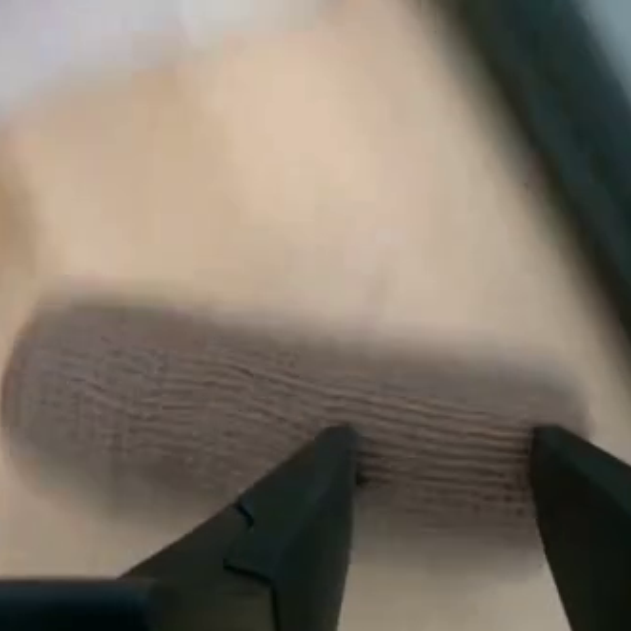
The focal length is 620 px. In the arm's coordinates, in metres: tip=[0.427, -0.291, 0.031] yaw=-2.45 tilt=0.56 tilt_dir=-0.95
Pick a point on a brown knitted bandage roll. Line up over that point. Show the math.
Brown knitted bandage roll: pixel (283, 408)
Where the gripper would land: (437, 452)
Offset right in the image ~ -0.028 m
Offset up in the image ~ 0.007 m
Image right, in the arm's axes = (cos(yaw), sin(yaw)) = (cos(-2.45), sin(-2.45)) = (-0.770, -0.638)
Image up, in the arm's axes = (-sin(yaw), cos(yaw)) = (0.638, -0.770)
Move = offset right * image right + offset up * image up = -0.028 * (-0.770, -0.638) + 0.007 * (0.638, -0.770) = (0.026, 0.012) m
Target = tip + move = (0.427, -0.291) + (0.026, 0.012) = (0.453, -0.279) m
Distance to move = sqrt(0.026**2 + 0.012**2) = 0.029 m
Lined up before moving (within 0.02 m)? 0.029 >= 0.02, so no
